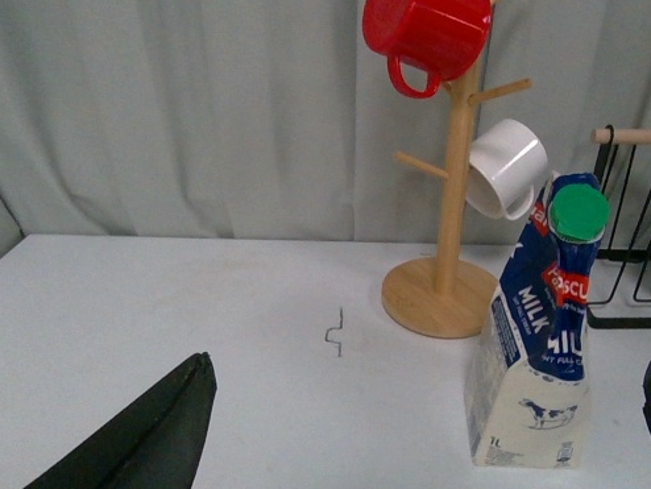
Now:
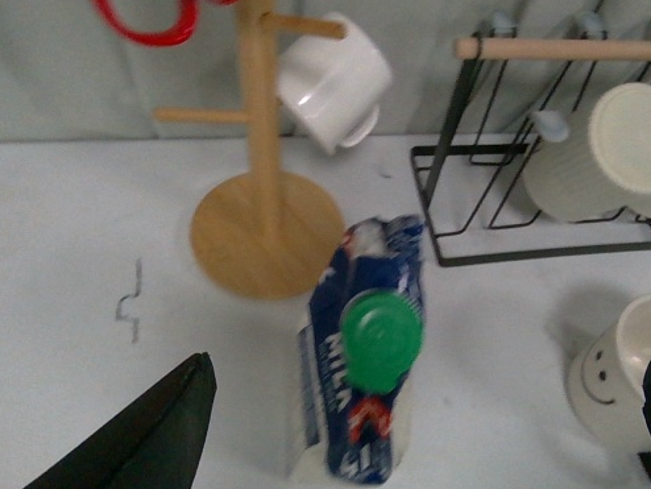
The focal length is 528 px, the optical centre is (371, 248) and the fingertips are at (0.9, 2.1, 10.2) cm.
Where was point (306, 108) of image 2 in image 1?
[489, 171]
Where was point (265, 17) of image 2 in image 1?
[472, 96]
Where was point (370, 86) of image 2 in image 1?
[534, 162]
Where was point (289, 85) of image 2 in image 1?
[477, 156]
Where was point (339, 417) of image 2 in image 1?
[536, 336]
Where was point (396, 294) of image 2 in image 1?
[588, 185]
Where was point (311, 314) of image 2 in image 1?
[502, 285]
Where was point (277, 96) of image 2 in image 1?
[469, 163]
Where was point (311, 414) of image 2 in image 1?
[510, 343]
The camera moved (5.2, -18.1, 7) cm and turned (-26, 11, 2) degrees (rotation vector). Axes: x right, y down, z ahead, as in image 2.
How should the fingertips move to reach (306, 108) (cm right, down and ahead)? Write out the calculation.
Match in image 1: (489, 171)
Lens distortion: small
Without the rotation = (489, 171) rotated by (26, -11, -2) degrees = (389, -110)
Shift in y = -110 - 108 = -218 px
Pixels from centre = -110 - 248 = -358 px
Depth = (focal length · move down - pixels from centre · move ahead) / shift = (528 · (-18.1) - (-358) · 7) / (-218) = (-9556.8 - (-2506)) / (-218) = -7050.8 / (-218) = 32.3 cm
Right of the camera = (x - centre x) · depth / focal length = (306 - 371) · 32.3 / 528 = -4.0 cm
Down from the camera = (y - centre y) · depth / focal length = (108 - 248) · 32.3 / 528 = -8.6 cm
From the fingertips = (right, down, depth) - fingertips = (-4.0, -8.6, 32.3) - (0.9, 2.1, 10.2) = (-4.9, -10.7, 22.1) cm
Between the fingers? no
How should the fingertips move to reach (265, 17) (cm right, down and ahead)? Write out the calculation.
Match in image 1: (472, 96)
Lens distortion: small
Without the rotation = (472, 96) rotated by (26, -11, -2) degrees = (370, -224)
Shift in y = -224 - 17 = -241 px
Pixels from centre = -224 - 248 = -472 px
Depth = (focal length · move down - pixels from centre · move ahead) / shift = (528 · (-18.1) - (-472) · 7) / (-241) = (-9556.8 - (-3304)) / (-241) = -6252.8 / (-241) = 25.9 cm
Right of the camera = (x - centre x) · depth / focal length = (265 - 371) · 25.9 / 528 = -5.2 cm
Down from the camera = (y - centre y) · depth / focal length = (17 - 248) · 25.9 / 528 = -11.3 cm
From the fingertips = (right, down, depth) - fingertips = (-5.2, -11.3, 25.9) - (0.9, 2.1, 10.2) = (-6.1, -13.4, 15.7) cm
Between the fingers? no
